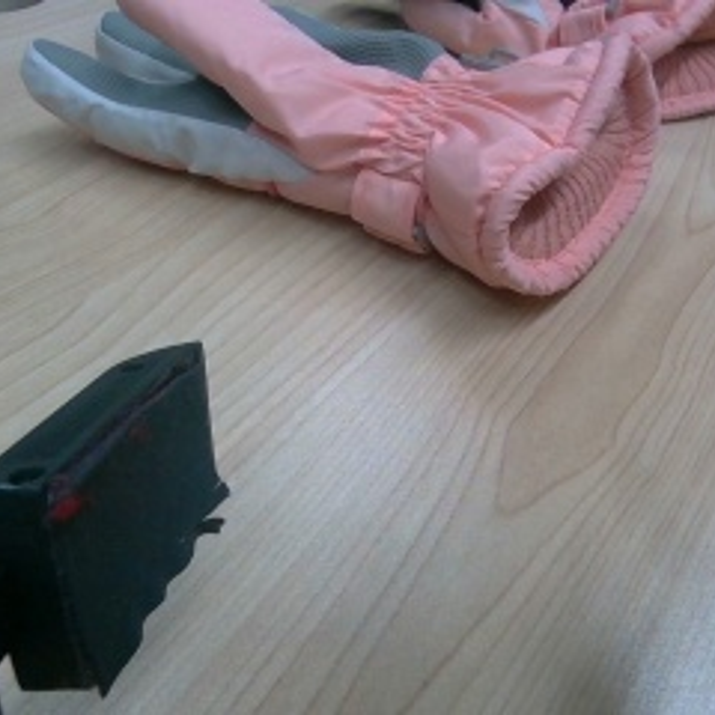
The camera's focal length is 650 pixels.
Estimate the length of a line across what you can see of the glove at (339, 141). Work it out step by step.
True size ≈ 20.3 cm
Endpoints: (47, 110), (649, 175)
Size in the image = √((649 − 47)² + (175 − 110)²) = 605 px
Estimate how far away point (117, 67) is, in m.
0.24
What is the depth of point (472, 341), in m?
0.17
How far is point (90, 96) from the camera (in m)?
0.22
